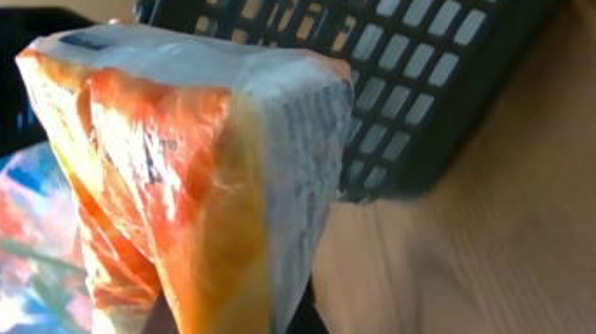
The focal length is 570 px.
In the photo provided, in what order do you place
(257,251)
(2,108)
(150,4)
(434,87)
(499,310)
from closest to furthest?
(257,251), (2,108), (150,4), (499,310), (434,87)

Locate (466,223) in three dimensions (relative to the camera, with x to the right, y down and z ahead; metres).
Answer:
(0.124, 0.041, 0.452)

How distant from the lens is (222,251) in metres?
0.064

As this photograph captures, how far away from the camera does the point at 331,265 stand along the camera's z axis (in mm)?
639

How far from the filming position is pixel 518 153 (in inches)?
16.55

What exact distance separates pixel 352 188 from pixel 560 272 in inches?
6.99

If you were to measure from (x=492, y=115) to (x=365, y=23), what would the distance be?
130 millimetres

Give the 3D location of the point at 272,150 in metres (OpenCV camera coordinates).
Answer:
(-0.003, -0.002, 0.064)

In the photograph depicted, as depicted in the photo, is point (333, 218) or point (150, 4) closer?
point (150, 4)

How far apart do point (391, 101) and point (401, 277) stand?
15.7 cm

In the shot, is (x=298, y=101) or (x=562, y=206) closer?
(x=298, y=101)

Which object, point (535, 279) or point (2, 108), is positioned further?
point (535, 279)

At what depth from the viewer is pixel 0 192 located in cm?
108.4

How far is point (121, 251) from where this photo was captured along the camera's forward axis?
0.305 feet

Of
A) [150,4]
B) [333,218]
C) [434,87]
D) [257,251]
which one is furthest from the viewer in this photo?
[333,218]

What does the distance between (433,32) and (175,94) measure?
1.259 feet

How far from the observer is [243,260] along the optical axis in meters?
0.065

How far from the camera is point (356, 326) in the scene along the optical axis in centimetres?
55.7

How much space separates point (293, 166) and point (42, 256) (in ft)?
4.050

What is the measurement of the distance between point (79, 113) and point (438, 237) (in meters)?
0.432

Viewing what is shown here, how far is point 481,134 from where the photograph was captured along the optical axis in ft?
1.528

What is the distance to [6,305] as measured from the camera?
121.2cm

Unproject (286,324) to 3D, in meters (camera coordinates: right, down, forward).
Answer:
(-0.002, 0.020, 0.075)
